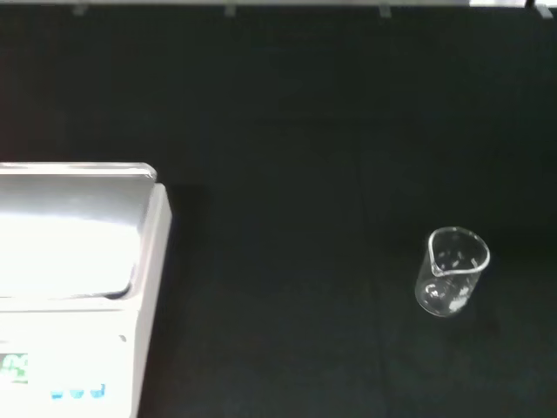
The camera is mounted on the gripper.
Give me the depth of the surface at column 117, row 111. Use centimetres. ~73.7 centimetres
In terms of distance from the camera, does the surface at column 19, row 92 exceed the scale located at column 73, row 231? yes
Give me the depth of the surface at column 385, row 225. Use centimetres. ~60.1 centimetres
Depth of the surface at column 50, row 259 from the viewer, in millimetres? ~473 millimetres
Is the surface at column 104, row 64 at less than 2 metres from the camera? yes
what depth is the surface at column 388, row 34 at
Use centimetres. ~88.7 centimetres
